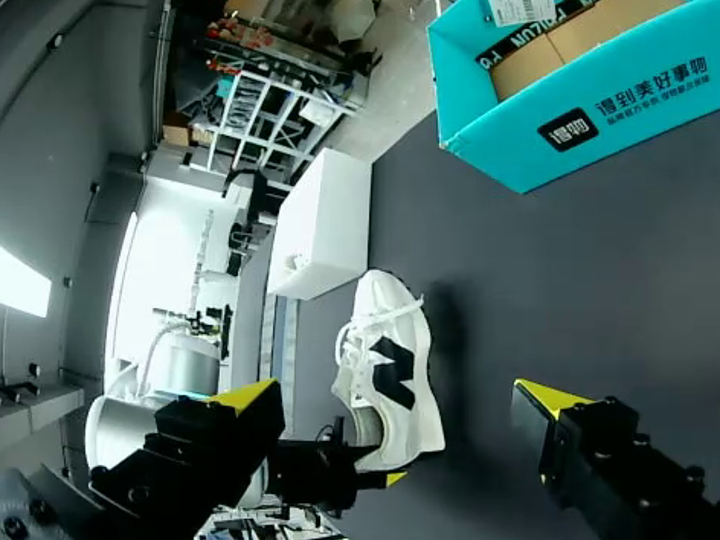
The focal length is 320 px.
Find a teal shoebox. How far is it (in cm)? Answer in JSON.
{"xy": [594, 83], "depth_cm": 21.8}
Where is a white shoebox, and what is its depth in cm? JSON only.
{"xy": [319, 255], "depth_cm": 66.4}
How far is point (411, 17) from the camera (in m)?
2.773
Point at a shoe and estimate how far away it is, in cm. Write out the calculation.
Position in the image: (383, 343)
Endpoints: (335, 376), (427, 364)
Apparent span = sqrt((427 - 335)^2 + (376 - 364)^2) = 93 px
Real span: about 12.5 cm
Depth = focal length * real span / apparent span = 320 * 12.5 / 93 = 43.0 cm
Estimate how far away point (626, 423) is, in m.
0.060
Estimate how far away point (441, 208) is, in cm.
56.2
